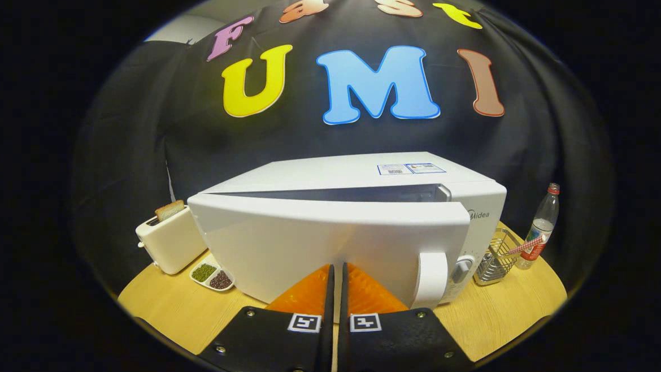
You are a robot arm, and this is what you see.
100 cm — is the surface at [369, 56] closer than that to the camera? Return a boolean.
true
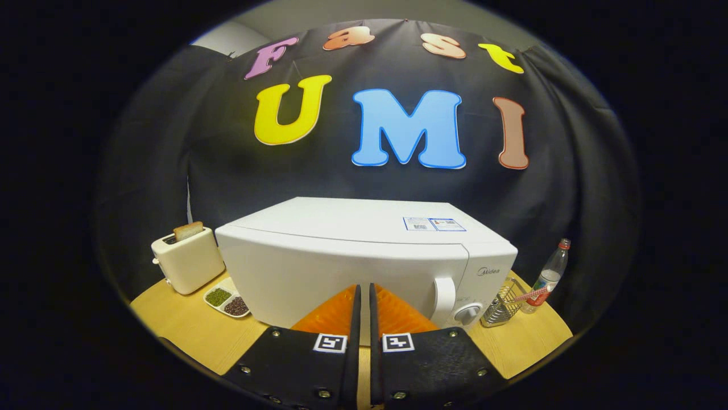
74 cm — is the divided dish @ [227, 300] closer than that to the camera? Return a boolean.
true
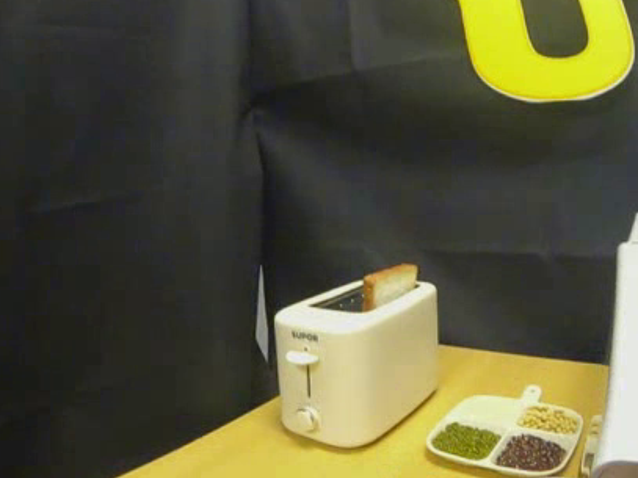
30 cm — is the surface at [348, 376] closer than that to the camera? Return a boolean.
false
